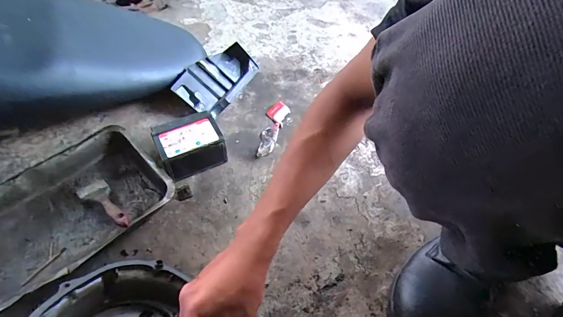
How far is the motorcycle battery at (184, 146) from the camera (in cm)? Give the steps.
Endpoints: (160, 156), (222, 133)
Physical size ~ 12.2 cm
Size in pixels = sqrt((222 - 160)**2 + (156 - 133)**2) = 66 px
Focal length ~ 310 px
Distance from the camera = focal length * physical size / size in pixels = 310 * 12.2 / 66 = 57.3 cm
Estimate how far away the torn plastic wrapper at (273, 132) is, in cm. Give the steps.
Endpoints: (282, 101), (257, 157)
Physical size ~ 12.7 cm
Size in pixels = sqrt((282 - 257)**2 + (157 - 101)**2) = 61 px
Distance from the camera = focal length * physical size / size in pixels = 310 * 12.7 / 61 = 64.5 cm
